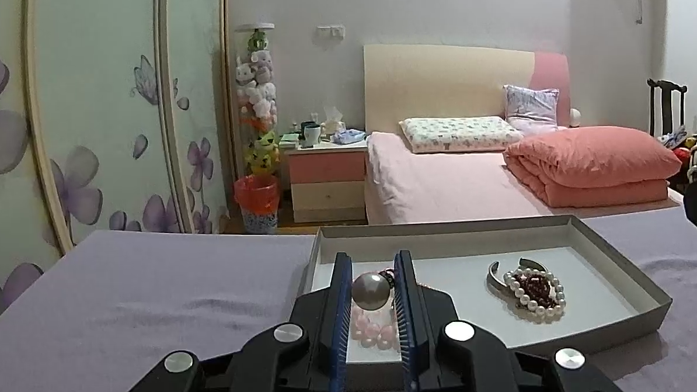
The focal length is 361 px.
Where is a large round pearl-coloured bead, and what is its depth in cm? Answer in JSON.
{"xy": [370, 290], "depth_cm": 11.9}
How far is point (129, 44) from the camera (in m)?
1.030
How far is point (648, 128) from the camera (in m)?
2.486
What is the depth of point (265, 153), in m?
2.055
